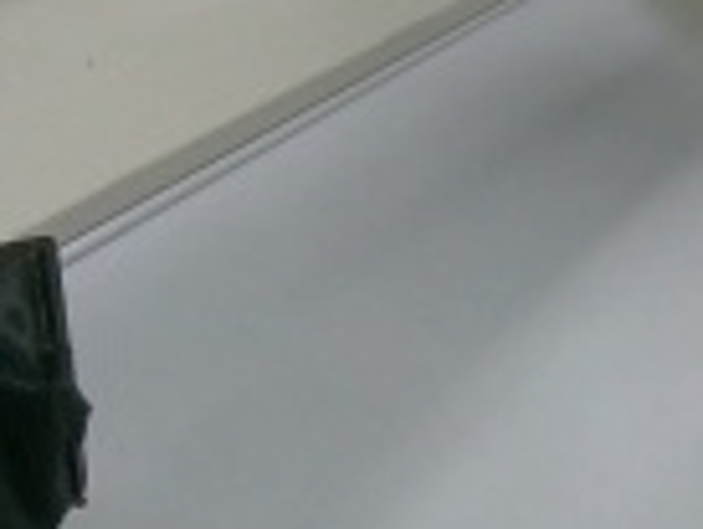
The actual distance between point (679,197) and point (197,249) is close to 5.0 in.
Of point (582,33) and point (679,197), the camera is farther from point (582,33).
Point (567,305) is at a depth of 10.0 in.
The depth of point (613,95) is 12.8 in.
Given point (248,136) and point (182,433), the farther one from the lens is point (248,136).
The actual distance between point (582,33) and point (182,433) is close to 7.9 in.
